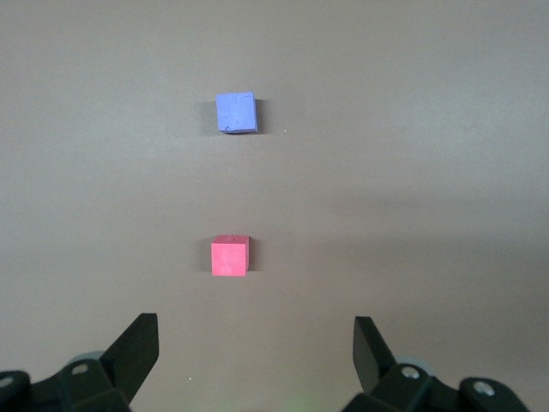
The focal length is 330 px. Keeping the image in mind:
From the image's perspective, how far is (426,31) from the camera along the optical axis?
575 mm

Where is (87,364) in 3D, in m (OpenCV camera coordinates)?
(-0.066, 0.054, 0.116)

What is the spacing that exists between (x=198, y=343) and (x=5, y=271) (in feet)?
1.320

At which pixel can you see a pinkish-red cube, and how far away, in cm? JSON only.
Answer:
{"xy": [230, 255], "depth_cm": 57.8}

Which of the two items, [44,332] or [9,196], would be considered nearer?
[9,196]

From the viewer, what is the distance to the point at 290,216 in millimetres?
626

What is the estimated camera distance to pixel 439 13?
0.571 m

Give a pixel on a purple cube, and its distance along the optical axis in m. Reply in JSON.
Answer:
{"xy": [238, 114], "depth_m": 0.541}

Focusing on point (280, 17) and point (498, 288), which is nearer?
point (280, 17)

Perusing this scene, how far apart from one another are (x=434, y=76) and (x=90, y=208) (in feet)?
2.217

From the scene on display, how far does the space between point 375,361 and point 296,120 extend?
1.735 ft

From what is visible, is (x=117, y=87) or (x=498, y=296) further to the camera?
(x=498, y=296)

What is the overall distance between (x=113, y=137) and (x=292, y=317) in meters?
0.479

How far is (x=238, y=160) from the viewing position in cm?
61.1

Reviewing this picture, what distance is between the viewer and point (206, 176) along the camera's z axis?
61.5cm

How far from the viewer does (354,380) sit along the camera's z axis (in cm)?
67.6

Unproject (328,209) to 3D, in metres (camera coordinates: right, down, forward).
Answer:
(0.097, -0.001, 0.624)

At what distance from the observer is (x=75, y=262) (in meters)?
0.642

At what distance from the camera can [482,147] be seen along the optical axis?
60.4 cm
